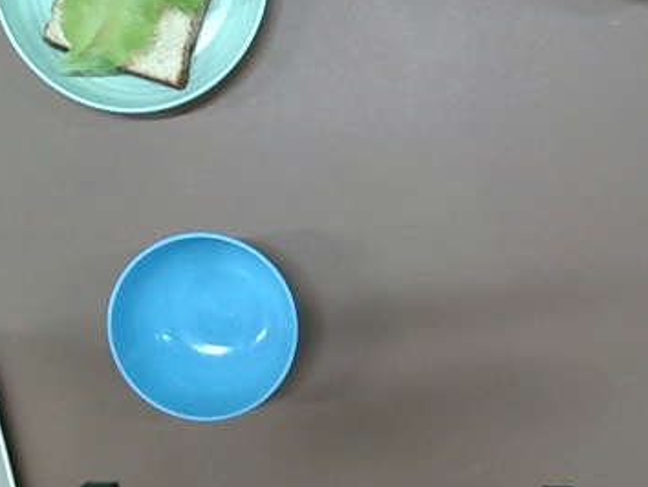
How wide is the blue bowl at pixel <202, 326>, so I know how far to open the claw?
~13.3 cm
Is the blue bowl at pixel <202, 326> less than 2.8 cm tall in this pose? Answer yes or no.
no
